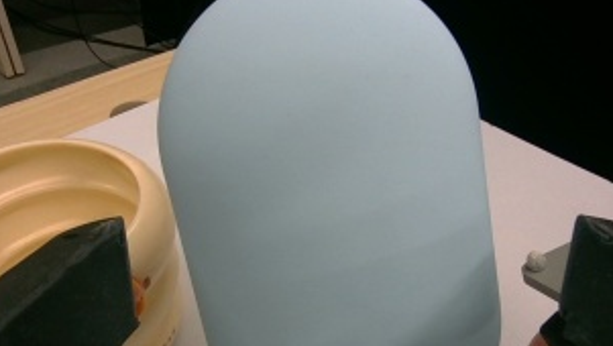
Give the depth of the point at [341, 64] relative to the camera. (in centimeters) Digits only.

8.9

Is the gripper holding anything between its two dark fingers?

No, the fingers are wide apart and don't appear to be gripping anything.

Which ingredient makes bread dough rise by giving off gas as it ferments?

Yeast

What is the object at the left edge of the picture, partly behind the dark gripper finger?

It is a round, cream-coloured container that looks like a bowl or pot.

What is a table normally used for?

A table is normally used for putting things on, such as when working or eating.

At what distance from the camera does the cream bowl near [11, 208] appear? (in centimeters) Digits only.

21.8

